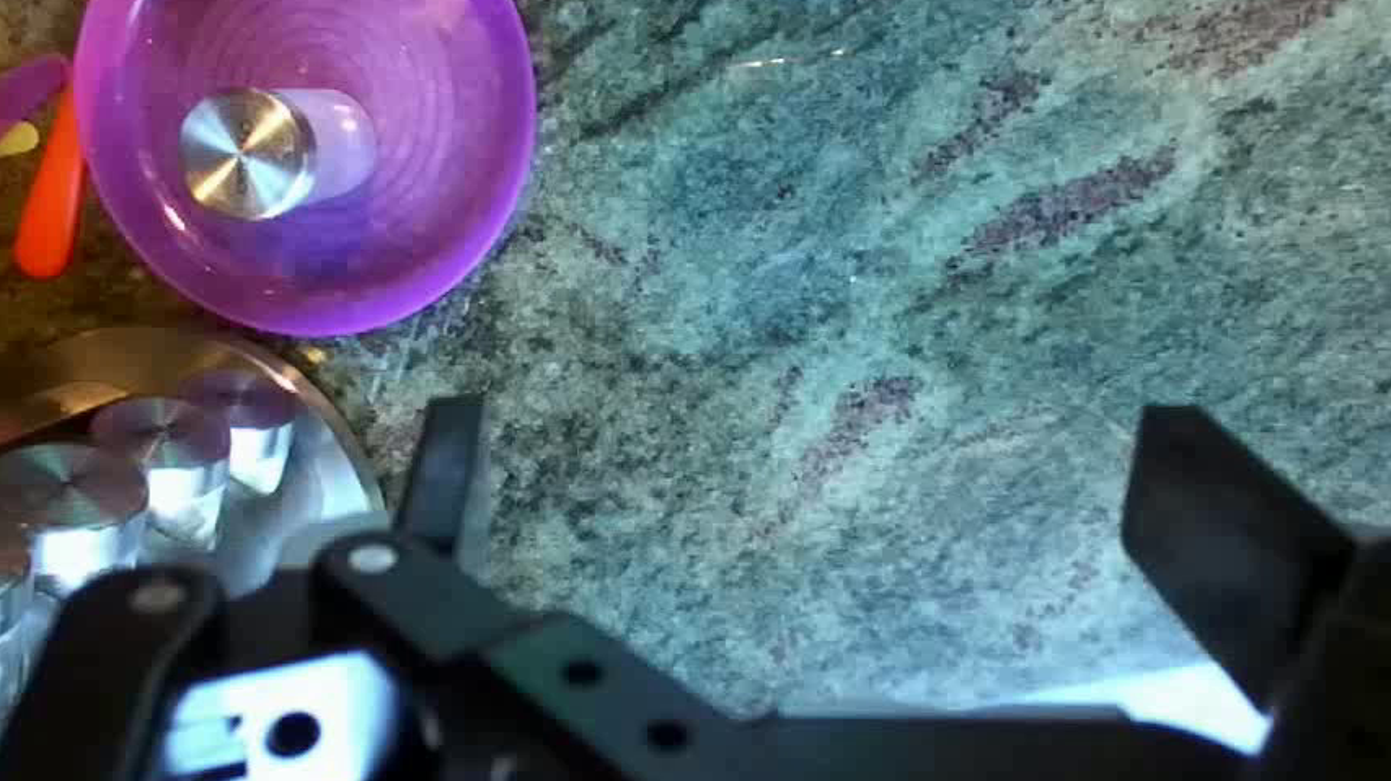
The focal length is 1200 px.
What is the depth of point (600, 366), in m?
0.50
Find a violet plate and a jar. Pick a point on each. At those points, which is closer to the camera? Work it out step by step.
Violet plate: pixel (439, 219), depth ≈ 48.6 cm
Jar: pixel (251, 154), depth ≈ 40.1 cm
Comparison: 40.1 < 48.6
Closer to the camera: jar
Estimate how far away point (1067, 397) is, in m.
0.48
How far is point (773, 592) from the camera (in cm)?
50.5
